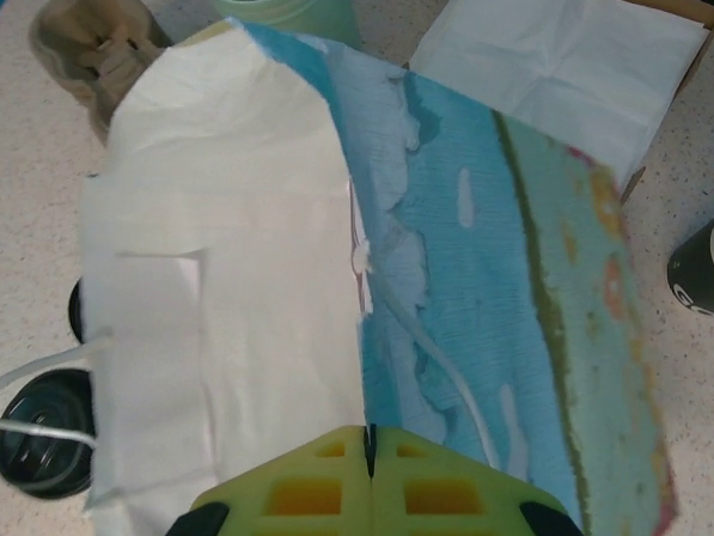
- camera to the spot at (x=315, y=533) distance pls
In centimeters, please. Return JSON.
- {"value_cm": 5.8}
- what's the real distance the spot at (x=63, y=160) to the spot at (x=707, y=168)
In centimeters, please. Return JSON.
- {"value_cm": 63.8}
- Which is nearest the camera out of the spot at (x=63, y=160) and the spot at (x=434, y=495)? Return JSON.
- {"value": "spot at (x=434, y=495)"}
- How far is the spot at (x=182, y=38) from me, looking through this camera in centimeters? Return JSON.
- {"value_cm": 52.9}
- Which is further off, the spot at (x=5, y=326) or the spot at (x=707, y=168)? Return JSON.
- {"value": "spot at (x=5, y=326)"}
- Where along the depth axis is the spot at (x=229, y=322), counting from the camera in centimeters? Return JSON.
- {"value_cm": 24.9}
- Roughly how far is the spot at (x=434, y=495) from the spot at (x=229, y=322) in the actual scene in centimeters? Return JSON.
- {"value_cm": 19.5}
